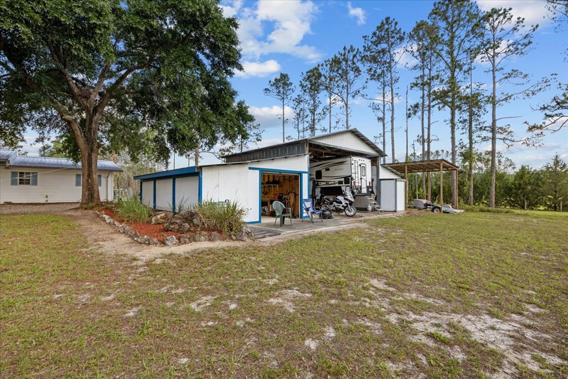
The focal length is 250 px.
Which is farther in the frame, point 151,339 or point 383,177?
point 383,177

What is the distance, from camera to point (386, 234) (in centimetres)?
770

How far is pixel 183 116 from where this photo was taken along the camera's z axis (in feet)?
39.0

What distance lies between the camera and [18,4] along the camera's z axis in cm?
736

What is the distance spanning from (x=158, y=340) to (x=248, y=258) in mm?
2733

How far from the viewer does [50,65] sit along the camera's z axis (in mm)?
11375

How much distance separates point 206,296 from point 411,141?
31312 mm

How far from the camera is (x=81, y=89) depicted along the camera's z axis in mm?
13094

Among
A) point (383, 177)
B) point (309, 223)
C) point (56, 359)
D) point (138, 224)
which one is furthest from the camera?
point (383, 177)

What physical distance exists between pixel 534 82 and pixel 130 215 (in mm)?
24191

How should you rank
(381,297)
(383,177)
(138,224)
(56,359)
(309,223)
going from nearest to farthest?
(56,359), (381,297), (138,224), (309,223), (383,177)

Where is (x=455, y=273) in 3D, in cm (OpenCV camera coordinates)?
(284, 139, 416)

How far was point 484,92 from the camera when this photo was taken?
58.8 ft

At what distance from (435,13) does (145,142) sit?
21297mm

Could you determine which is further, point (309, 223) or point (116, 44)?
point (116, 44)

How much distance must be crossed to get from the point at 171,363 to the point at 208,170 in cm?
690

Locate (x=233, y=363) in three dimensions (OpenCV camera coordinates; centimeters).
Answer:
(-40, 139, 202)

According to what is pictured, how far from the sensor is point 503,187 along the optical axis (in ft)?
65.3

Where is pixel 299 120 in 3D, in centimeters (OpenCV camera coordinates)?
(178, -782, 2838)

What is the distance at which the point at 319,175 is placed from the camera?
14.6 m

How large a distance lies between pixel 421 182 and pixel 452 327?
2601 cm

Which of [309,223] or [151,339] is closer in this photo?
[151,339]

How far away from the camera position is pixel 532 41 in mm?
16172
